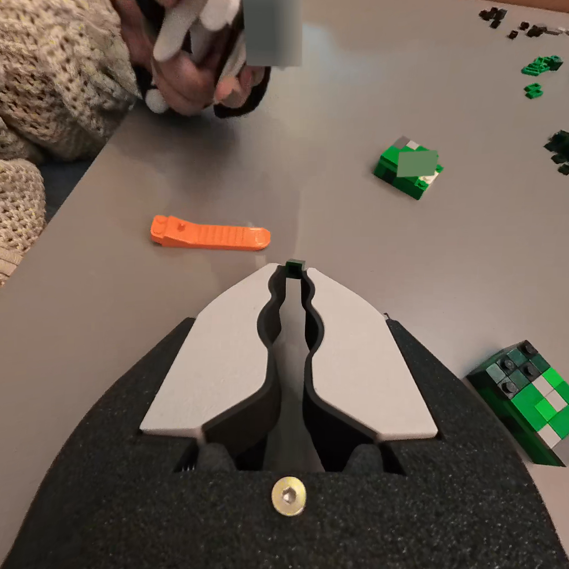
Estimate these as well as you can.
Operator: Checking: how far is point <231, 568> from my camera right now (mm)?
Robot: That's 41 mm.
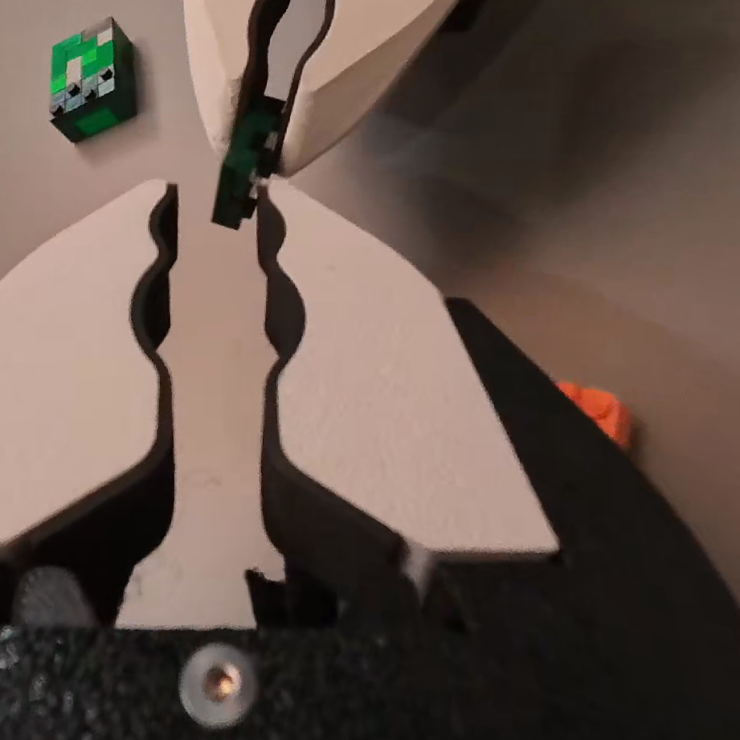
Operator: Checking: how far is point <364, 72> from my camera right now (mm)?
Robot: That's 132 mm.
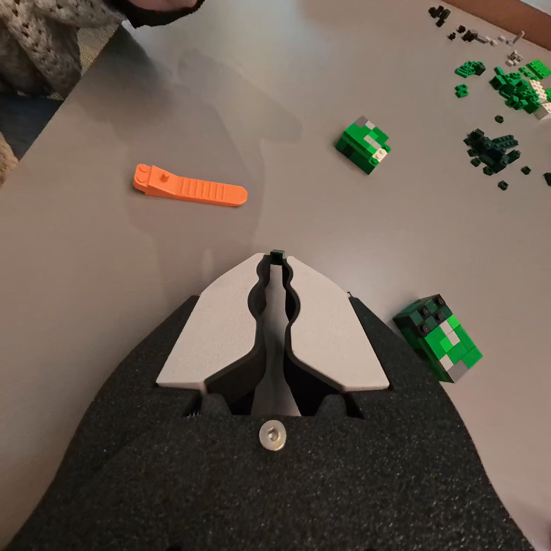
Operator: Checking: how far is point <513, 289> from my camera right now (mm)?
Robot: That's 202 mm.
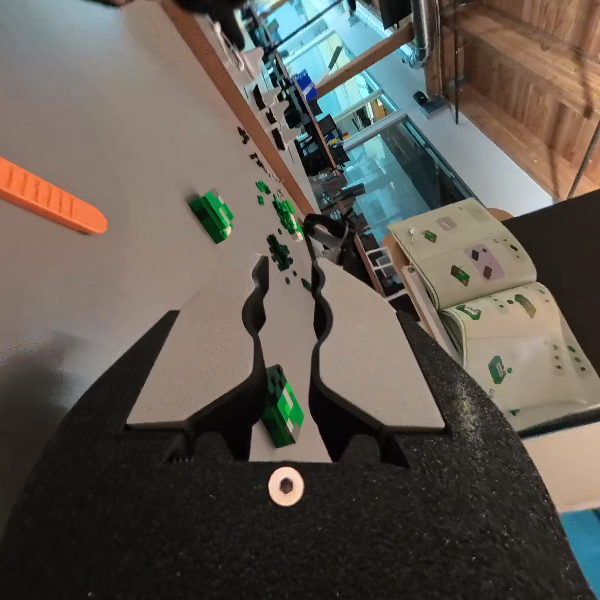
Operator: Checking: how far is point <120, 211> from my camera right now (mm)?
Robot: That's 165 mm.
